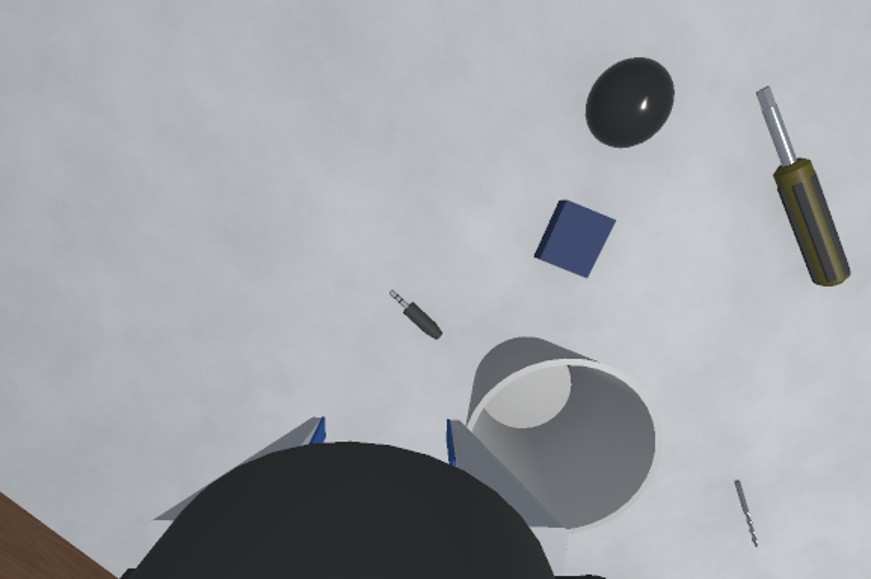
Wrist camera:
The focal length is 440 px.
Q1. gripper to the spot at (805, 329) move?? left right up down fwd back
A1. right 9.7 inches; up 0.0 inches; forward 5.0 inches

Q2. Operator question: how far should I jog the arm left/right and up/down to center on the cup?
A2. right 4.0 inches; down 2.3 inches

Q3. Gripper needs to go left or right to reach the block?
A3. right

